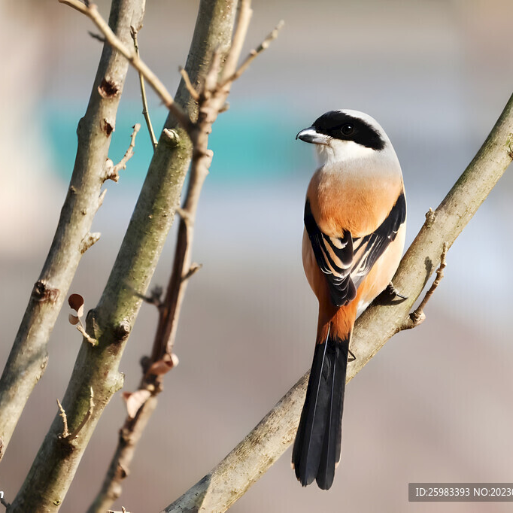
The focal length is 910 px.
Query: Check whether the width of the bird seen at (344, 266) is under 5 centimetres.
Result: No
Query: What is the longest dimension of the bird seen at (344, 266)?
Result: ~25.5 centimetres
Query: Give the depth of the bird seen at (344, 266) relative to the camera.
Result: ~59.6 centimetres
